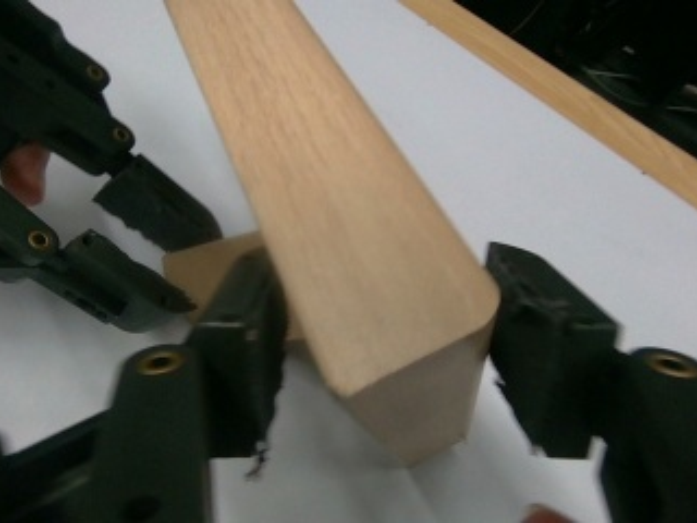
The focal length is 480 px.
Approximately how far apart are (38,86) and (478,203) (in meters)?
0.206

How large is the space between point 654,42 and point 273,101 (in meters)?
1.930

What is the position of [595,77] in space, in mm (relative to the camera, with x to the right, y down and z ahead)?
(844, -631, 1631)

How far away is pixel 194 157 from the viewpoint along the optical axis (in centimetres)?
24.4

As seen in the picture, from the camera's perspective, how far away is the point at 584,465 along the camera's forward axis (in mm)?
182

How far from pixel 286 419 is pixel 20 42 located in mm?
148

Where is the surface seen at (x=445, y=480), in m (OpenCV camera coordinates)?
(0.034, 0.078, 0.168)

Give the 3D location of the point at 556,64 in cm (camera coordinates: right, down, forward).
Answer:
(67.7, -64.4, 155.2)

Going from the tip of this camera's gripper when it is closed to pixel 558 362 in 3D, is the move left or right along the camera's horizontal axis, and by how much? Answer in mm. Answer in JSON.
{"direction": "right", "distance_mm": 25}

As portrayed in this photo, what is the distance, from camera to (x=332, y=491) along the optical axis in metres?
0.159

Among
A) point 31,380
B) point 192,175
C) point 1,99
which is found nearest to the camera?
point 1,99

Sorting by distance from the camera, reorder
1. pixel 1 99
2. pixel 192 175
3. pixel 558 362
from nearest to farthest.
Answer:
1. pixel 558 362
2. pixel 1 99
3. pixel 192 175

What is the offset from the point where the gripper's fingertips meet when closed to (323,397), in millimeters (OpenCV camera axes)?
(-16, 45, 66)

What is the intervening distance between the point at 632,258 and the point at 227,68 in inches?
9.75

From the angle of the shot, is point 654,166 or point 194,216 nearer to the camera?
point 194,216

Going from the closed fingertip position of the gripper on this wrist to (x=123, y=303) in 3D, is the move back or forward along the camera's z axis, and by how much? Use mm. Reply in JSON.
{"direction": "forward", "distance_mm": 30}

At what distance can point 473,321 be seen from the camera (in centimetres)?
5.5

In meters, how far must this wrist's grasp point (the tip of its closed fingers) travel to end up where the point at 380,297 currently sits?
0.055

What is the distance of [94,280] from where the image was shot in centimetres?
13.5

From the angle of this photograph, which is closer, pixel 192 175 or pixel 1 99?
pixel 1 99

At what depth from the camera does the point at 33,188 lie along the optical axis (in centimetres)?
15.5

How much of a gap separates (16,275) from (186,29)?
80mm

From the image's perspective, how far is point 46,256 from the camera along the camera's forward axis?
0.120m

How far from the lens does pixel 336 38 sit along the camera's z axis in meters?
0.341

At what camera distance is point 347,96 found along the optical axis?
0.076 metres

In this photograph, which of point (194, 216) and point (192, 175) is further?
point (192, 175)

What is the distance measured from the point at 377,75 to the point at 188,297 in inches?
9.02
